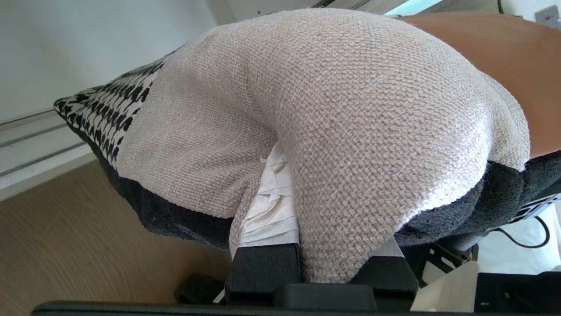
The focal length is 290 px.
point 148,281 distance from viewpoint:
61.6cm
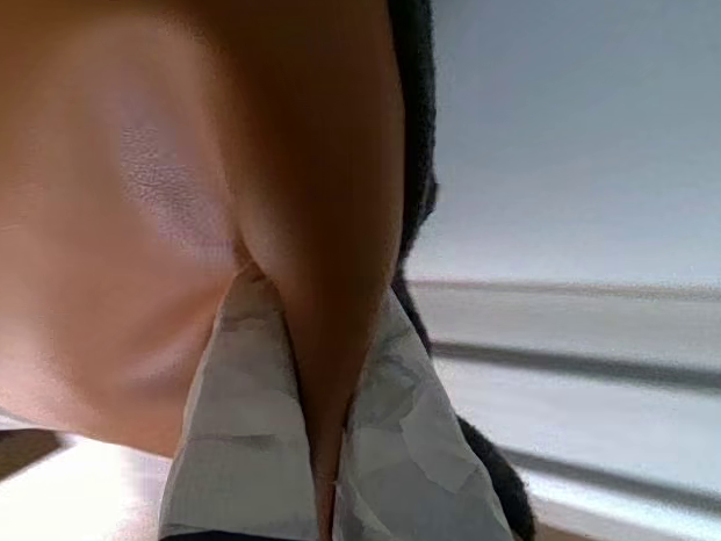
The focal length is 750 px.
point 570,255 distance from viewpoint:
22.1cm
